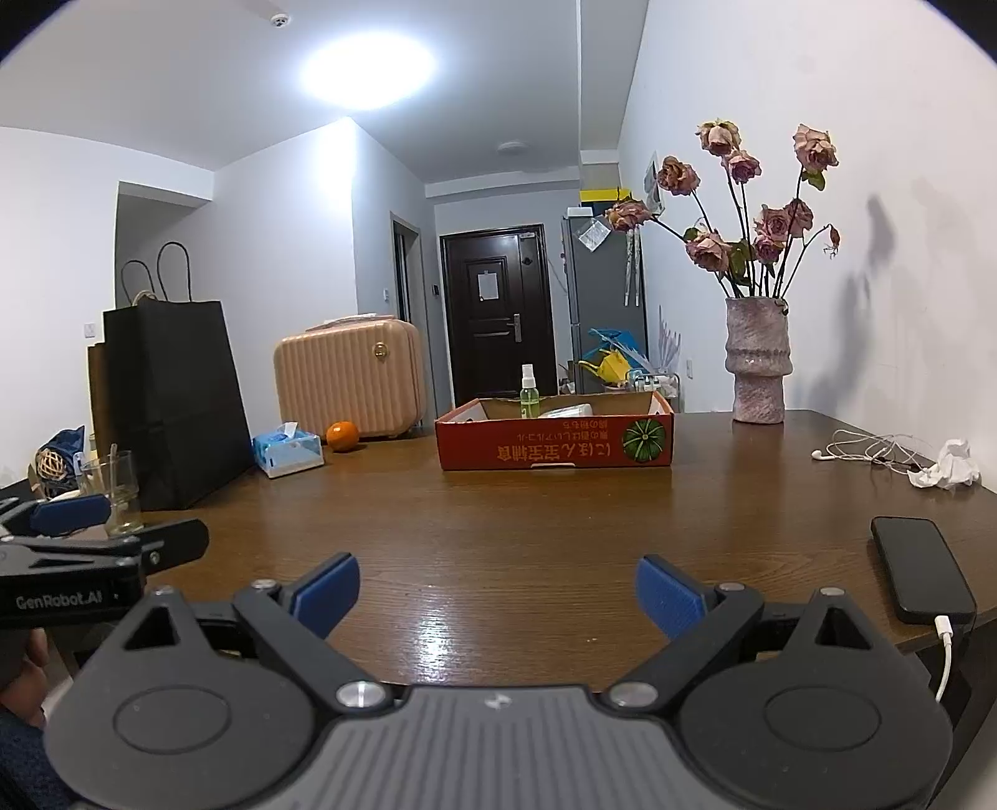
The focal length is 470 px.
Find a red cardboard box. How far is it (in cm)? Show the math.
Position in the image: (628, 428)
Opposite edges: (435, 433), (672, 429)
Apparent span = √((672 − 435)² + (433 − 429)²) = 237 px
Physical span ≈ 32.5 cm
Depth = focal length × physical span / apparent span = 470 × 32.5 / 237 = 64.5 cm
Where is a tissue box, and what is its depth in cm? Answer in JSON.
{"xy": [281, 451], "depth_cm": 71.3}
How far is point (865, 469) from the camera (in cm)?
48.4
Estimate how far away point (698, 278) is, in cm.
179.5
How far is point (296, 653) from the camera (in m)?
0.07
